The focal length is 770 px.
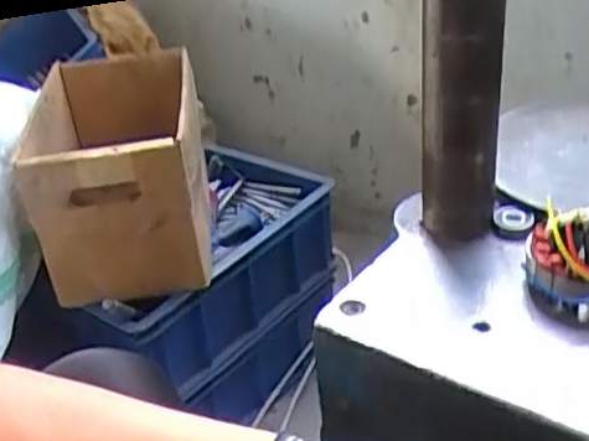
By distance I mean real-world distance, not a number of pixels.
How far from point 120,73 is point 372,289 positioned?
607mm

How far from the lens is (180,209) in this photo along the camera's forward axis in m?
0.899

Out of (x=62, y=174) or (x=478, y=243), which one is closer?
(x=478, y=243)

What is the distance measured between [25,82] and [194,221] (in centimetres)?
39.6

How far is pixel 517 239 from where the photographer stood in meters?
0.672

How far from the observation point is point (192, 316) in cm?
94.5

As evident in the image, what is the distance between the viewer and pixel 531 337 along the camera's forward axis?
593 millimetres

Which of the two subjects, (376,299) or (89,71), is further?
(89,71)

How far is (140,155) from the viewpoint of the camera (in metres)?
0.838

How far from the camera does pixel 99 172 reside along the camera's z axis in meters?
0.850

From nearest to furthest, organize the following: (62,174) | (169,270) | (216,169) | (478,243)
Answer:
(478,243)
(62,174)
(169,270)
(216,169)

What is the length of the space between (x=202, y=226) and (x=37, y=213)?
7.80 inches

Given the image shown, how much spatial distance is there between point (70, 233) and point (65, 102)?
0.306m

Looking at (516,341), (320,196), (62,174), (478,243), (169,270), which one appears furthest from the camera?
(320,196)

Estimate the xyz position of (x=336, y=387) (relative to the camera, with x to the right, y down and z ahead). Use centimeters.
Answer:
(3.5, 14.0, 64.9)

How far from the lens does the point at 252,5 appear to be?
1519 millimetres

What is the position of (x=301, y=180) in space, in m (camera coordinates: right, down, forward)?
(0.011, -0.060, 1.146)

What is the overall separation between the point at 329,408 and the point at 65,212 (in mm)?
381

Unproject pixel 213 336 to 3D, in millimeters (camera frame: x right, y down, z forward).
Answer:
(-103, 148, 978)

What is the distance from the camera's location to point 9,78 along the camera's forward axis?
1.113 metres

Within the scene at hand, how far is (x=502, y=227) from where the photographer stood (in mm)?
708

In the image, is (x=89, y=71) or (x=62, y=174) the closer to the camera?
(x=62, y=174)

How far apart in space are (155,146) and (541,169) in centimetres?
41.5
